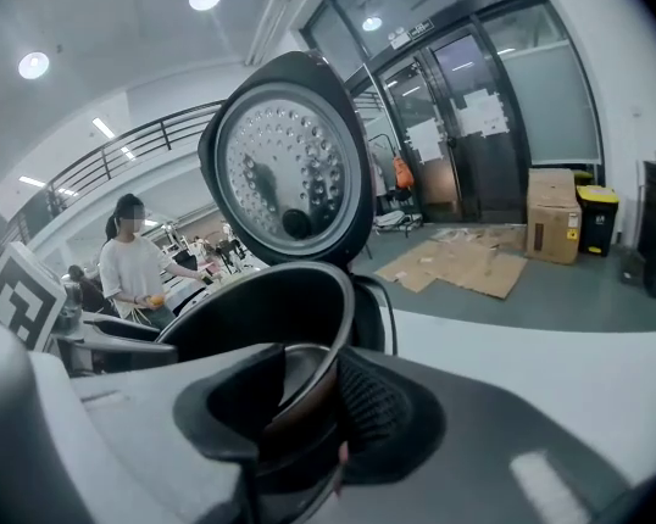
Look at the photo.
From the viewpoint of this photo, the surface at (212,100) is 2.5 m away.
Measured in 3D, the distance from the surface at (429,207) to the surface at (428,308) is 2.0 m.
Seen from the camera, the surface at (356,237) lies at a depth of 0.2 m.
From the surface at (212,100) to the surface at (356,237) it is 4.5 m.
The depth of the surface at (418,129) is 2.1 m.
